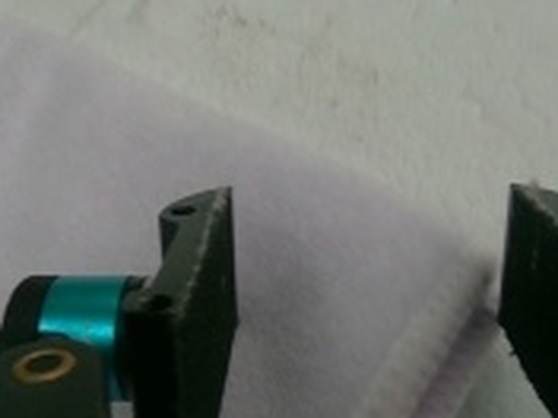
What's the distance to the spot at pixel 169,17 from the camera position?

6.5 in

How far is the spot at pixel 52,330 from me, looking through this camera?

3.0 in

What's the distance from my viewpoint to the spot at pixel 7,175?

5.8 in

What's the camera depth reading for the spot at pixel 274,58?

6.1 in

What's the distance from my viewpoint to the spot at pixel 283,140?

5.4 in

